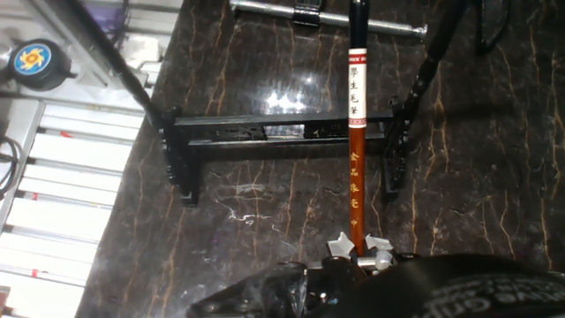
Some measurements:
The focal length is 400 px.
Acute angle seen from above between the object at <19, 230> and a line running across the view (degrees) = 10
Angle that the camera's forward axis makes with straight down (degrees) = 23
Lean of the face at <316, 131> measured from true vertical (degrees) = 2
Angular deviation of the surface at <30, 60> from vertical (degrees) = 86
